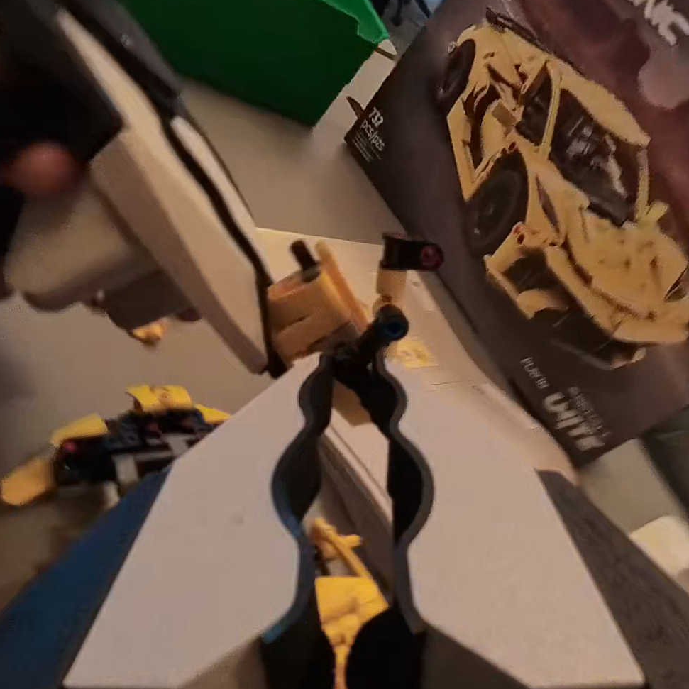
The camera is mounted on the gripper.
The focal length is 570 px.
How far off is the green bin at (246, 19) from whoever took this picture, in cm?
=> 46.9
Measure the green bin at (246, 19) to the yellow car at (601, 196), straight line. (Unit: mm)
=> 296
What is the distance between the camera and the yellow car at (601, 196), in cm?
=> 43.9
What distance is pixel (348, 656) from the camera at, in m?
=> 0.185
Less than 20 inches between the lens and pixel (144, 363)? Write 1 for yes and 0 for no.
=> 1
